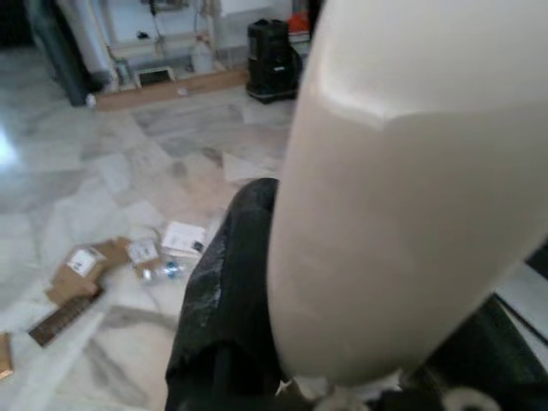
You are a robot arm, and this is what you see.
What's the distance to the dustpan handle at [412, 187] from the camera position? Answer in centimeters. ~5cm
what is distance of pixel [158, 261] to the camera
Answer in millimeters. ~1043mm
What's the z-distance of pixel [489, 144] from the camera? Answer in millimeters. ~47mm
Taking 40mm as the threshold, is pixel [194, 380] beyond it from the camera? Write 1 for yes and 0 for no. 1
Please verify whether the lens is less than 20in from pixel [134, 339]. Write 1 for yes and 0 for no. 0
